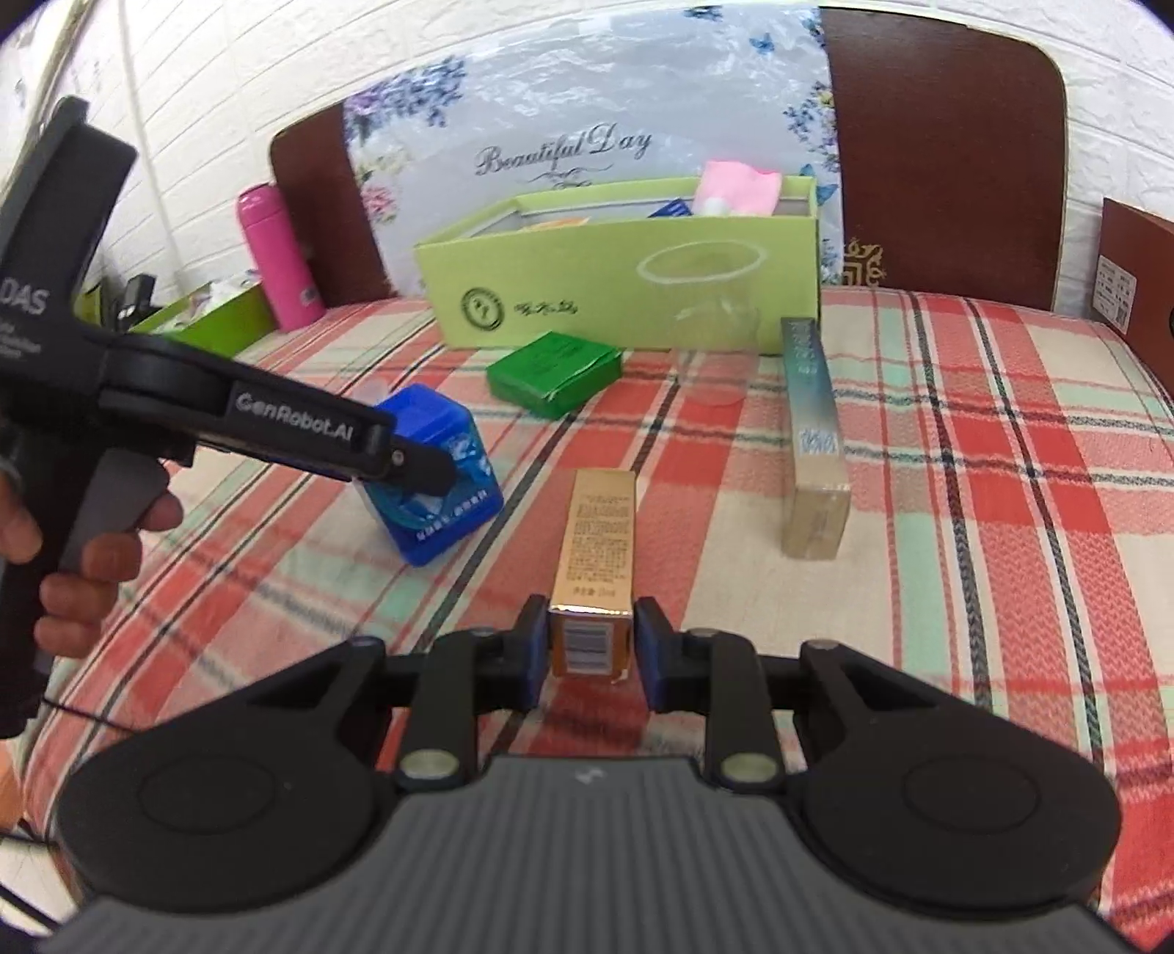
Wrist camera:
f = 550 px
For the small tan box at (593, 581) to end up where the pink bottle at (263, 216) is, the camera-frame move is 388 millimeters to the left, 334 millimeters up and 381 millimeters forward.
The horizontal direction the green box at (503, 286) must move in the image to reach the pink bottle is left.
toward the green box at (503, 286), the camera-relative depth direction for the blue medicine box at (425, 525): farther
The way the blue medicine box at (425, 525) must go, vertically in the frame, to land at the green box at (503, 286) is up.
